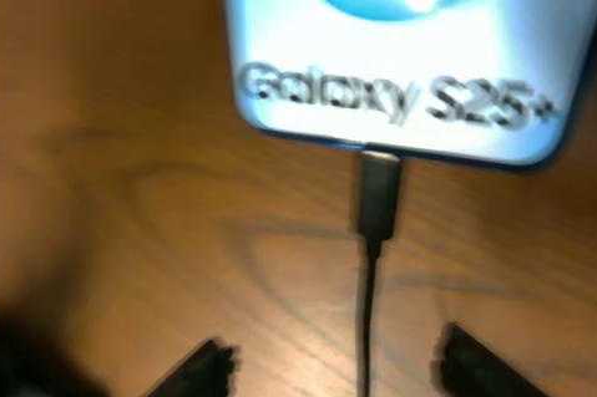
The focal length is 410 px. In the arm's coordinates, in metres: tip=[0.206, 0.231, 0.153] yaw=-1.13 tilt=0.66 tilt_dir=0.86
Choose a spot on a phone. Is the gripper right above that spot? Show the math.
Phone: at (429, 79)
Going straight down, the gripper lands at: (402, 322)
Offset right in the image ≈ 0.029 m
Offset up in the image ≈ 0.063 m
Image right, in the arm's axes = (cos(yaw), sin(yaw)) = (cos(-1.13), sin(-1.13)) = (0.427, -0.904)
Image up, in the arm's axes = (-sin(yaw), cos(yaw)) = (0.904, 0.427)
Move = offset right × image right + offset up × image up = 0.029 × (0.427, -0.904) + 0.063 × (0.904, 0.427) = (0.069, 0.001) m
Goal = tip + move = (0.206, 0.231) + (0.069, 0.001) = (0.275, 0.232) m
Distance to move = √(0.069² + 0.001²) = 0.069 m
Lined up (within 0.02 m)? 0.069 ≥ 0.02, so no
